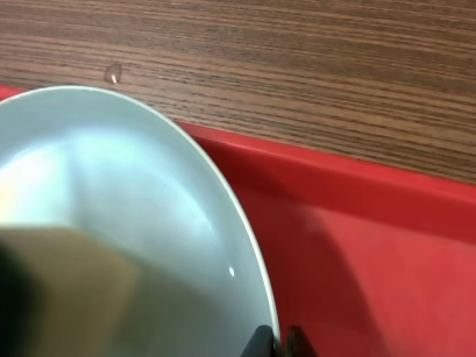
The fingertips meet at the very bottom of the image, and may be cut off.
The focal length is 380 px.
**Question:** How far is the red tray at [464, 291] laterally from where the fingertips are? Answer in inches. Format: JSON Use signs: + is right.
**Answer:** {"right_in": 2.2}

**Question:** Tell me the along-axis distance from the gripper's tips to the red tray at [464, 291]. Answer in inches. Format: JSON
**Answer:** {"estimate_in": 0.9}

